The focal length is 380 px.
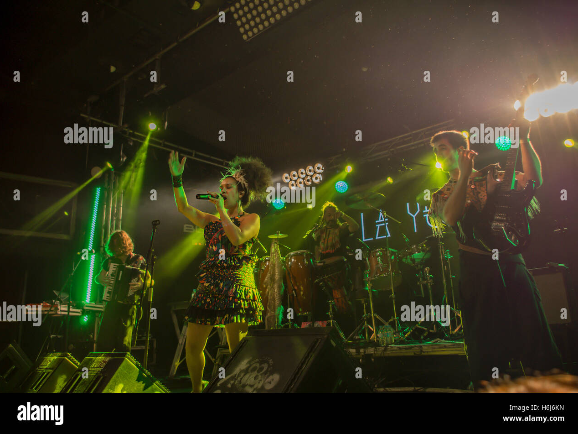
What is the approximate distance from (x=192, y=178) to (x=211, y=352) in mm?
4039

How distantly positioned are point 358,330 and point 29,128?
685cm

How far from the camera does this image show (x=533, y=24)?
4969 millimetres

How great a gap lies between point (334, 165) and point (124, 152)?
472 centimetres

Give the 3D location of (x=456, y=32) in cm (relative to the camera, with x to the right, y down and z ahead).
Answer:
(235, -259, 532)

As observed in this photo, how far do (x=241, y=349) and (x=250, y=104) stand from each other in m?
5.89

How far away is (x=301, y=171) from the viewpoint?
31.4 feet

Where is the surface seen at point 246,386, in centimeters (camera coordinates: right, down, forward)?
(-22, 88, 196)

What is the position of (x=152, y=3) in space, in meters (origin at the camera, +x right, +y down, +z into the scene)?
(-1.68, -2.62, 4.68)

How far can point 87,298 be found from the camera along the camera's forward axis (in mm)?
6767

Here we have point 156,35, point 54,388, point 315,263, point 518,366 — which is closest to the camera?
point 518,366

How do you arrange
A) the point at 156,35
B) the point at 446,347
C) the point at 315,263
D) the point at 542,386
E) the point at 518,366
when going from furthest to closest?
the point at 315,263 → the point at 156,35 → the point at 446,347 → the point at 518,366 → the point at 542,386

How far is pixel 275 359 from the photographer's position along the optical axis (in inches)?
80.2

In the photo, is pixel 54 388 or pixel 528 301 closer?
pixel 528 301

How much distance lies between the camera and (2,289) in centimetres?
683

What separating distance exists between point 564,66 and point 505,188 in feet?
15.1

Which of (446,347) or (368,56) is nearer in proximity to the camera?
(446,347)

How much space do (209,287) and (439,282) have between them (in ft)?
16.6

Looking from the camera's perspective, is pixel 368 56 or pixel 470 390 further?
pixel 368 56

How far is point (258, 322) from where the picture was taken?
2.96 m

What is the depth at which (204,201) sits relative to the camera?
9.78 metres

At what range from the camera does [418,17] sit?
511 cm

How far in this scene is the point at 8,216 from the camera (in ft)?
22.2
